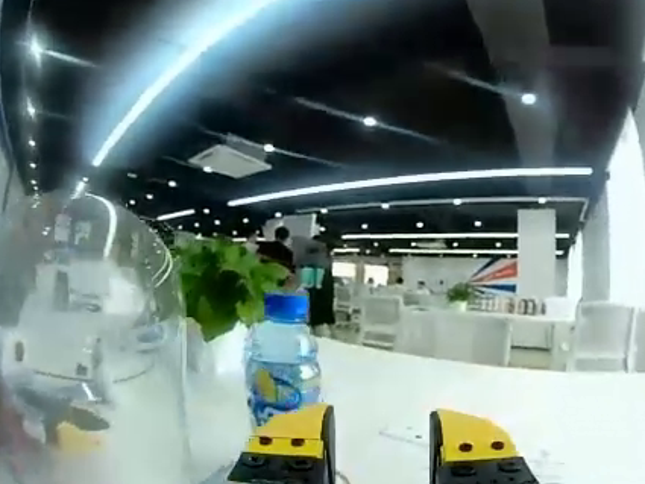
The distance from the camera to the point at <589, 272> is 13 ft.
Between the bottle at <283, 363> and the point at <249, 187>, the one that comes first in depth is the bottle at <283, 363>.
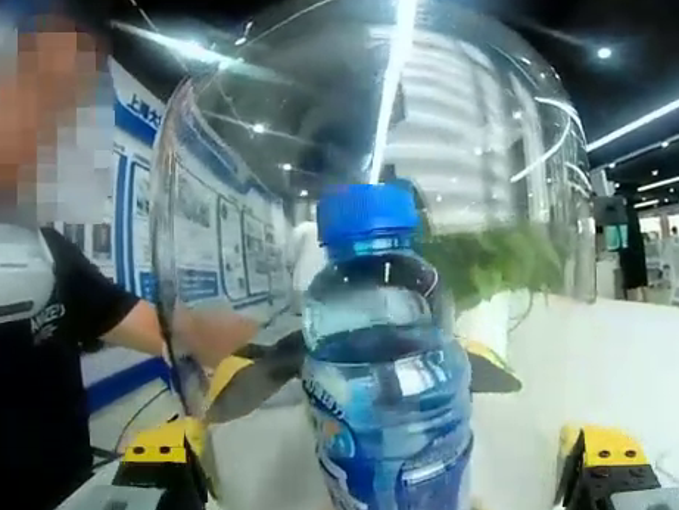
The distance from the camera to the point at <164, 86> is 7 ft.
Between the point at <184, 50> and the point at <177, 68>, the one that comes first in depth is the point at <184, 50>.
